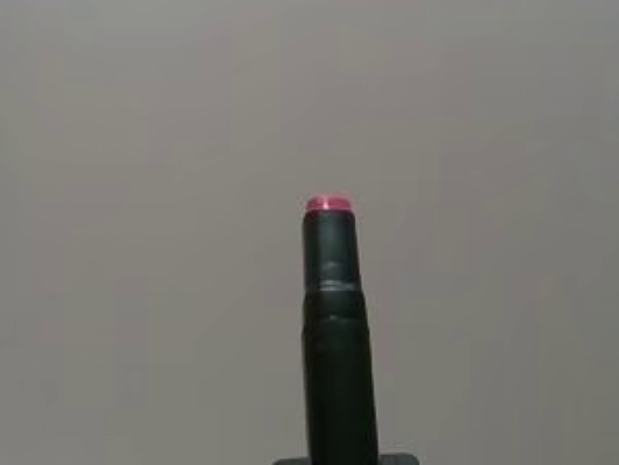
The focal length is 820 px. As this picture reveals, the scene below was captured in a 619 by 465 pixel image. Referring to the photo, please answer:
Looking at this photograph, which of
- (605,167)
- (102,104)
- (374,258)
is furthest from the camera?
(102,104)

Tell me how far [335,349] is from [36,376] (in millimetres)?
382

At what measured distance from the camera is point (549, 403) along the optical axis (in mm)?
361

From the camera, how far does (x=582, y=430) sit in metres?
0.35

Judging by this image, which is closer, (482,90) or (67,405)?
(482,90)

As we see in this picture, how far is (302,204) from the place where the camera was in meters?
0.42

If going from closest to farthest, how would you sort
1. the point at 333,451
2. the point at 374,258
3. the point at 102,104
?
the point at 333,451, the point at 374,258, the point at 102,104

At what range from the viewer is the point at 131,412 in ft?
1.54

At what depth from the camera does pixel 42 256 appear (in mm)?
506

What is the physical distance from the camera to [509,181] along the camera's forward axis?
37.3 centimetres

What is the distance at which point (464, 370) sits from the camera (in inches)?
14.96

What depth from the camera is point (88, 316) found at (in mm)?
487

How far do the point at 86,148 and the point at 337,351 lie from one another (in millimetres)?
357

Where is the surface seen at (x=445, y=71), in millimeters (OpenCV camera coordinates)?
(65, -76, 389)

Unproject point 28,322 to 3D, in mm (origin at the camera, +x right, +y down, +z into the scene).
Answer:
(-174, 56, 510)

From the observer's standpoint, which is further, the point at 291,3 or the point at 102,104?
the point at 102,104

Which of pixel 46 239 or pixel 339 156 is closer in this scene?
pixel 339 156

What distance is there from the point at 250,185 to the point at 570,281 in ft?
0.57

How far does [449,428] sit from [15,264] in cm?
29.2

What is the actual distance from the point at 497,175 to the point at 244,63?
6.01 inches

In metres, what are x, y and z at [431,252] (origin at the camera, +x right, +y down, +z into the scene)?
(0.058, 0.009, 0.389)

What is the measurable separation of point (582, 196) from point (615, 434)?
0.343 ft

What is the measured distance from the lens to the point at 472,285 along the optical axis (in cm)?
38.0
